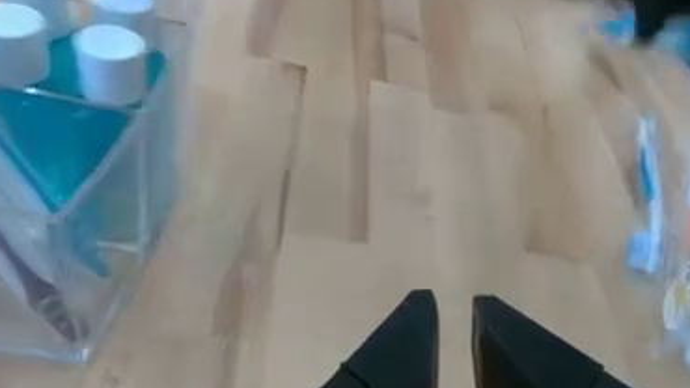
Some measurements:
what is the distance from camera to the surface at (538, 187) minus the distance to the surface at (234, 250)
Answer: 81 millimetres
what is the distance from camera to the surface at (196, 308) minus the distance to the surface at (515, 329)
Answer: 172 millimetres
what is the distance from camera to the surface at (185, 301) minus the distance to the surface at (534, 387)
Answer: 192 millimetres
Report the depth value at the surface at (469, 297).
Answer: 291 millimetres
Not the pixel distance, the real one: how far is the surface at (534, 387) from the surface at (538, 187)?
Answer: 315 millimetres
